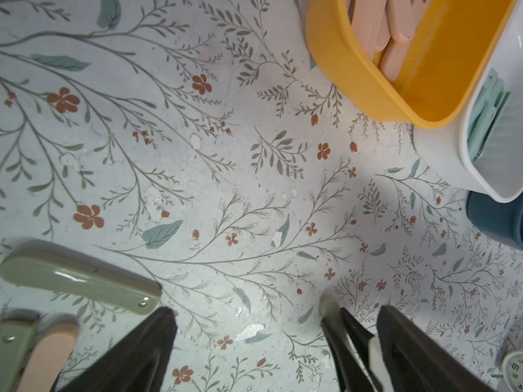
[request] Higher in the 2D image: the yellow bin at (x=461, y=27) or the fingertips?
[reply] the yellow bin at (x=461, y=27)
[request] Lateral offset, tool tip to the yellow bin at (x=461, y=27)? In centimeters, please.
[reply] 18.5 cm right
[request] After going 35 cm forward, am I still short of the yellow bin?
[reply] no
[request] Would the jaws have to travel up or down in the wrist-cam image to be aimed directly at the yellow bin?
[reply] up
